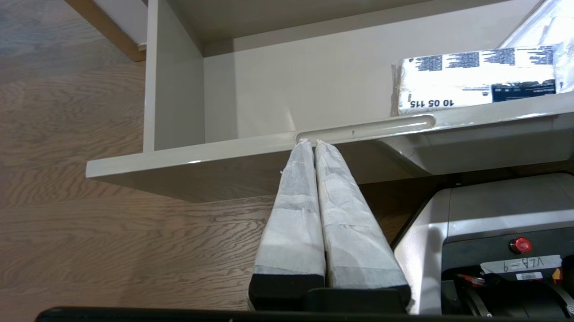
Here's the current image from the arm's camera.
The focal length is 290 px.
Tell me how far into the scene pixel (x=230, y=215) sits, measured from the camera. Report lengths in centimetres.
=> 90.8 centimetres.
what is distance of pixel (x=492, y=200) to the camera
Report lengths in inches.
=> 22.1 inches.
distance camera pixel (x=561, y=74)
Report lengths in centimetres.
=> 39.1 centimetres.
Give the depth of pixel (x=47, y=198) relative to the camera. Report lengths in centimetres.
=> 105.0 centimetres.
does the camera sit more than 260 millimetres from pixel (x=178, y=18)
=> Yep.
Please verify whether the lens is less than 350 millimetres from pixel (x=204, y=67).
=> Nope.
